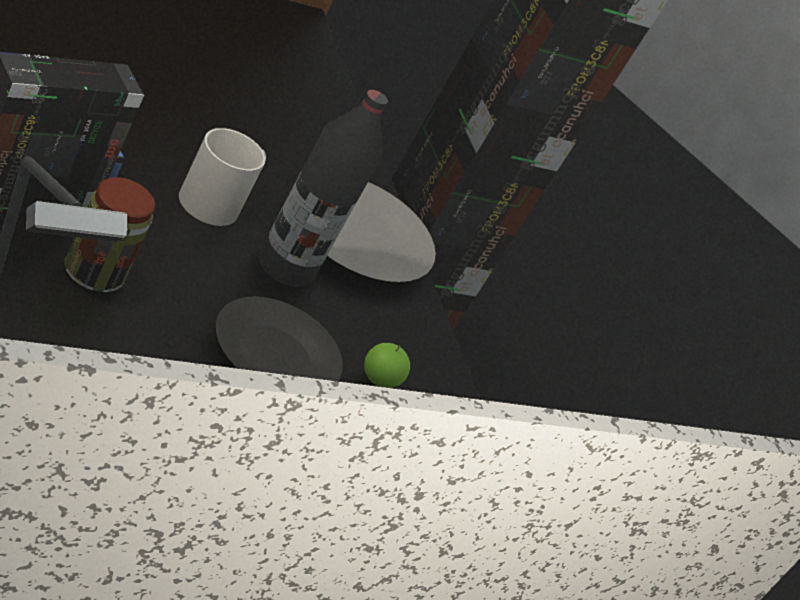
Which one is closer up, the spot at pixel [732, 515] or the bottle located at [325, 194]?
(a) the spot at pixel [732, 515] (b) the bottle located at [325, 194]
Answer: (a) the spot at pixel [732, 515]
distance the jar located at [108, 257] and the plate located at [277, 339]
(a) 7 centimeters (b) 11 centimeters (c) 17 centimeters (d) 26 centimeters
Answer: (d) 26 centimeters
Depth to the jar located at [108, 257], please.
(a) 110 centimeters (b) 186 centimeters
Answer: (b) 186 centimeters
